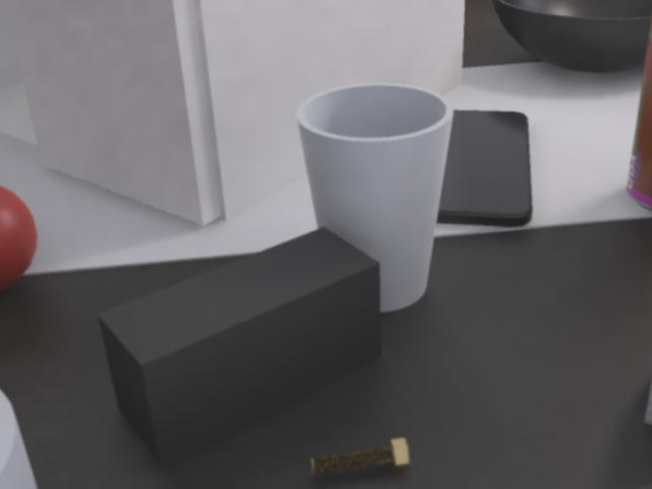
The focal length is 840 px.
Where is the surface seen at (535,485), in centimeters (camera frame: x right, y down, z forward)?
(7.5, 8.6, 30.0)

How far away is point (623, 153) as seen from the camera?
53.4 centimetres

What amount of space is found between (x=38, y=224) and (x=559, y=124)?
34.8 cm

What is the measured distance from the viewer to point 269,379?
13.10 inches

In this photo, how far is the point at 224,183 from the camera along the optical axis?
0.468m

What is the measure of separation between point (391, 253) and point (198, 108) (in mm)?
139

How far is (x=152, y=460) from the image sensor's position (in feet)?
1.046

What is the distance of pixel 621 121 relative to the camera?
22.74 inches

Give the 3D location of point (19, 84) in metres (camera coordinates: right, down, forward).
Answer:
(-0.253, -0.133, 0.689)

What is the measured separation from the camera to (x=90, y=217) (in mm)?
491

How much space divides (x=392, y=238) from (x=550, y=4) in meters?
0.457

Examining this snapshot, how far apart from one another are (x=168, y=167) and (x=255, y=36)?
0.087m

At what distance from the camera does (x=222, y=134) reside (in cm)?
45.6

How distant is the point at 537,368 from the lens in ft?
1.169

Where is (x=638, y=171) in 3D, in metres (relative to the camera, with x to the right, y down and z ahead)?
(0.171, -0.040, 0.462)

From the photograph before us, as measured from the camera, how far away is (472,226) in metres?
0.461

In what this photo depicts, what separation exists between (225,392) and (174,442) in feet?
0.087
